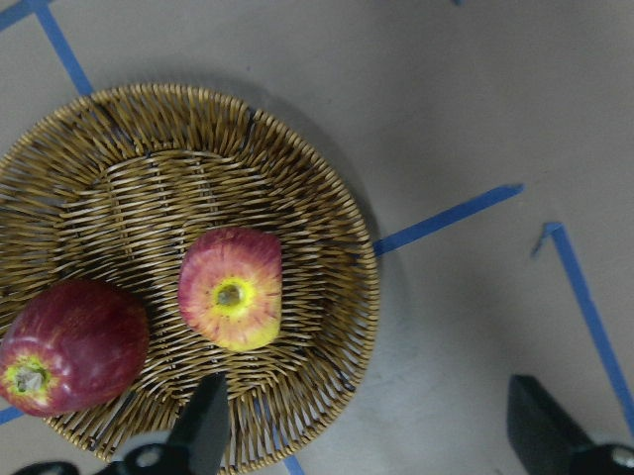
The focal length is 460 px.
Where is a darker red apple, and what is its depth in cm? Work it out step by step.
Pixel: (73, 350)
Edge pixels: (74, 280), (74, 411)
Size in the image = 411 - 280 = 131 px
Physical size ~ 7.9 cm
Depth = focal length * physical size / size in the image = 460 * 7.9 / 131 = 27.7 cm
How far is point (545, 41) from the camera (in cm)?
29.1
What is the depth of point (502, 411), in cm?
35.1
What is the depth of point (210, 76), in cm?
30.1
